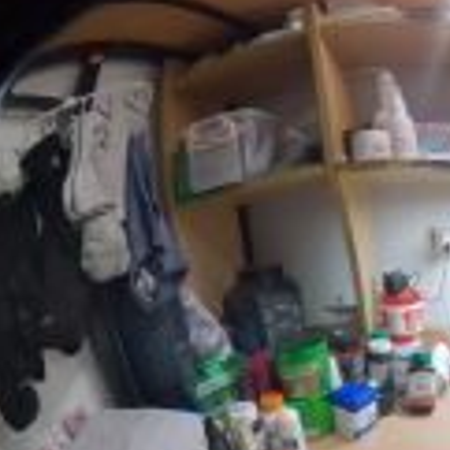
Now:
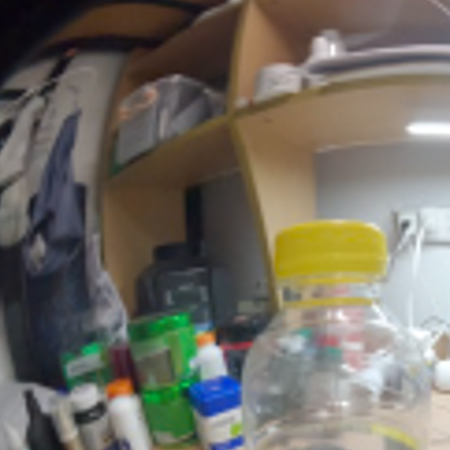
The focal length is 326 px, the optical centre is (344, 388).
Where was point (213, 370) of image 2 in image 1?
[334, 376]
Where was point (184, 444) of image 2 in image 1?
[323, 435]
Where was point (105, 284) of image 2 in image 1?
[193, 305]
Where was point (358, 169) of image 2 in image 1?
[399, 192]
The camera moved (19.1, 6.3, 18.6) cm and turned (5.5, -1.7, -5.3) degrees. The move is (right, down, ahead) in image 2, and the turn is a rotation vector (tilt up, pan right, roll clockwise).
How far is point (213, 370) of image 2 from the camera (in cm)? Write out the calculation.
Same point in image 1: (334, 376)
Lens distortion: too large to triangulate
Depth by eye ≈ 45.6 cm
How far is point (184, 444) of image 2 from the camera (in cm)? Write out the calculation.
Same point in image 1: (323, 435)
Lens distortion: too large to triangulate
Depth by eye ≈ 40.6 cm
